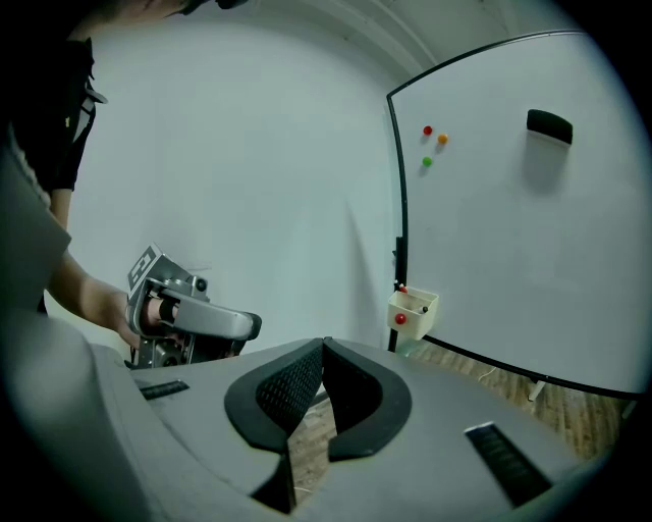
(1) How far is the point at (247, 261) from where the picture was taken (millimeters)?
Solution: 616 mm
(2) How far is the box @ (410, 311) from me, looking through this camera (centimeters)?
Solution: 36.6 cm
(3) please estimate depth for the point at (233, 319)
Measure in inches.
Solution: 4.3 in
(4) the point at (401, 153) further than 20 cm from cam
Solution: yes
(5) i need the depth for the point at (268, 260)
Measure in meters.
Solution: 0.668 m
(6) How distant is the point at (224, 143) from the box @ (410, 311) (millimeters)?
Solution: 936 mm
